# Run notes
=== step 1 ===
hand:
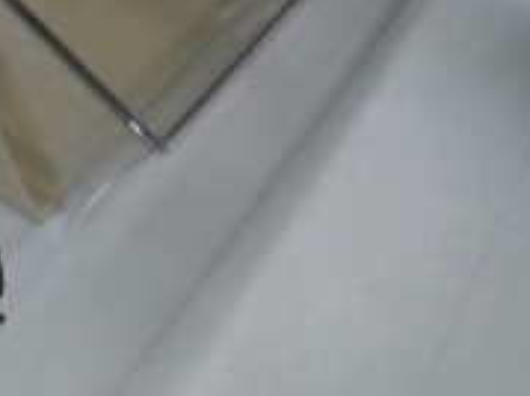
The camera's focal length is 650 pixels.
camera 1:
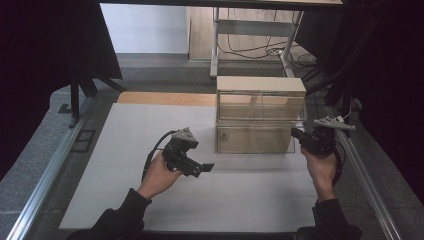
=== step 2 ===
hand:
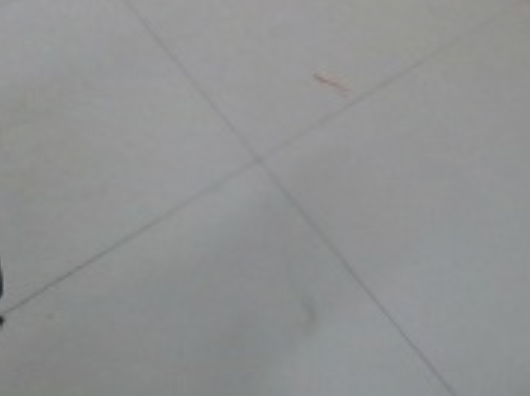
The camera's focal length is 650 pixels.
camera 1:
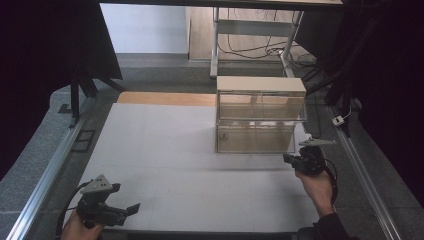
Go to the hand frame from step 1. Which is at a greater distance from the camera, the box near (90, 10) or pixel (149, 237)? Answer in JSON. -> {"result": "box near (90, 10)"}
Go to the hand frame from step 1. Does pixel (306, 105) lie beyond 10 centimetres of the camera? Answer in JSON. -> {"result": true}
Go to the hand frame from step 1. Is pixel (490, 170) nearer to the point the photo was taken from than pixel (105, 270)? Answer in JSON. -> {"result": false}
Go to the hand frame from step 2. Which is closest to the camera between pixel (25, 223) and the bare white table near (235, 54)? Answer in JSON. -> {"result": "pixel (25, 223)"}
